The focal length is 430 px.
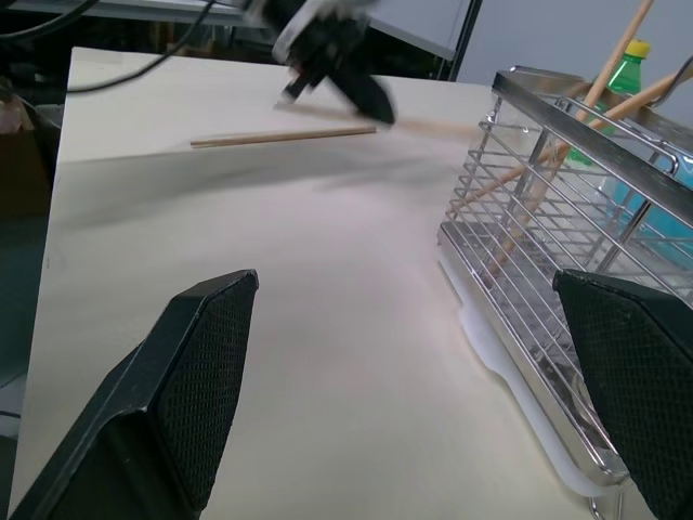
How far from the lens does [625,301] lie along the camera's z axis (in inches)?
2.91

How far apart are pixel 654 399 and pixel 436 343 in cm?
21.2

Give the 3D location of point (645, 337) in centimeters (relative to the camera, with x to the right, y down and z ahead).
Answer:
(4.9, 1.3, 6.9)

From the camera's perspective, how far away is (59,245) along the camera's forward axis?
0.925 feet

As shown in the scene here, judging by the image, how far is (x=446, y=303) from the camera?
31.0cm

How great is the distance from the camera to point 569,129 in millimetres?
198

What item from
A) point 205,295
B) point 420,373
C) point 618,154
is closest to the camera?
point 205,295

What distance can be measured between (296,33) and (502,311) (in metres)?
0.247

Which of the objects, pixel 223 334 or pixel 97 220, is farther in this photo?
pixel 97 220

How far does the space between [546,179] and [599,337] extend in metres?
0.184

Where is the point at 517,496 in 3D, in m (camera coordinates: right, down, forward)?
(0.085, 0.115, 0.204)

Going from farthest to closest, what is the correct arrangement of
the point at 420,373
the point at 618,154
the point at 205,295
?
the point at 420,373, the point at 618,154, the point at 205,295

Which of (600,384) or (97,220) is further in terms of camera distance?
(97,220)

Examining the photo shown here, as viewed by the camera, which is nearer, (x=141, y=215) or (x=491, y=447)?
(x=491, y=447)

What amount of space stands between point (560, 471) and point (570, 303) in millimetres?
165

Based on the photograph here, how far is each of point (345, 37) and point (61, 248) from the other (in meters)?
0.252

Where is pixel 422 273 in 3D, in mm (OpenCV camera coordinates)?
(64, 11, 336)

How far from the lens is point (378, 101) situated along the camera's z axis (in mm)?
361

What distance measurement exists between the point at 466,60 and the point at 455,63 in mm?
38

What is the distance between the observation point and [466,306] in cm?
29.9

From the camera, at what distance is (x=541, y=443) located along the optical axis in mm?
230

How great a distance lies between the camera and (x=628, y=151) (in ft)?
0.559

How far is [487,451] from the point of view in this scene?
8.71 inches
